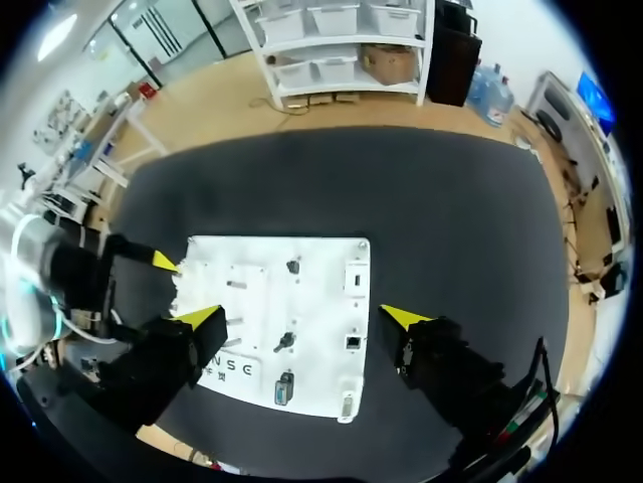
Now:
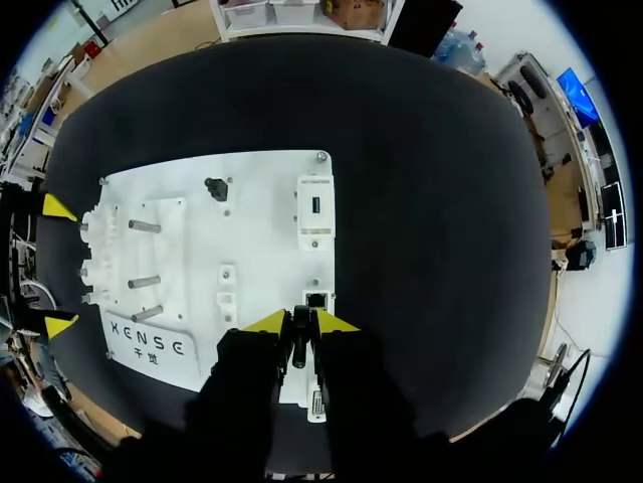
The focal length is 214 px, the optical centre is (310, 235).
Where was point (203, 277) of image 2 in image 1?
[277, 322]
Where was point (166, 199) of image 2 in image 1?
[251, 266]
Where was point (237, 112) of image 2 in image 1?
[301, 204]
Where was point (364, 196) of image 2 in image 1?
[391, 272]
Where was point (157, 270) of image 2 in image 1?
[241, 314]
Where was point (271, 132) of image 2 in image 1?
[327, 223]
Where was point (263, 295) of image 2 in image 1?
[318, 336]
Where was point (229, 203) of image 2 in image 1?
[299, 275]
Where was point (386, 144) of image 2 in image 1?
[409, 230]
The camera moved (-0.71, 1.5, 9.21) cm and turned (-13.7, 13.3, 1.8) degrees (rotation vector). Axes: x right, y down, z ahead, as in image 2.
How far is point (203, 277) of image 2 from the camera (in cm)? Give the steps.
Match in image 1: (277, 322)
Lens distortion: too large to triangulate
Estimated depth ~ 16.9 cm
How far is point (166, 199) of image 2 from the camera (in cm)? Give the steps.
Match in image 1: (251, 266)
Lens distortion: too large to triangulate
Estimated depth ~ 17.2 cm
